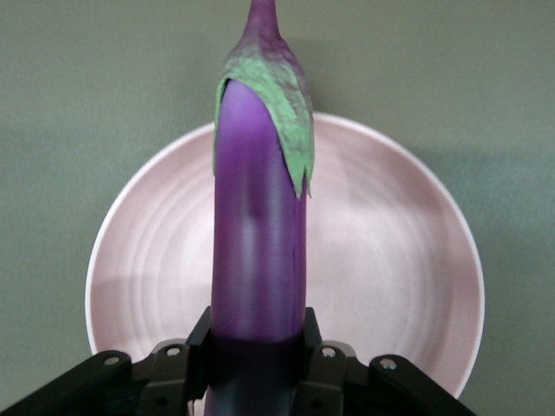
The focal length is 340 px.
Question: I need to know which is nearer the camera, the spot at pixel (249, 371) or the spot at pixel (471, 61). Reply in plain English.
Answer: the spot at pixel (249, 371)

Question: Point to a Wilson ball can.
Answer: No Wilson ball can in view, so I can't say.

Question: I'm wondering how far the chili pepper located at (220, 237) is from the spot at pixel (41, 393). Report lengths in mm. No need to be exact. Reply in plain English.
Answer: No chili pepper in view, so I can't say.

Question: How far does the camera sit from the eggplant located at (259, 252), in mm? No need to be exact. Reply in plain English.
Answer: Roughly 102 millimeters from the viewpoint.

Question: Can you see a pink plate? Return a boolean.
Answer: True

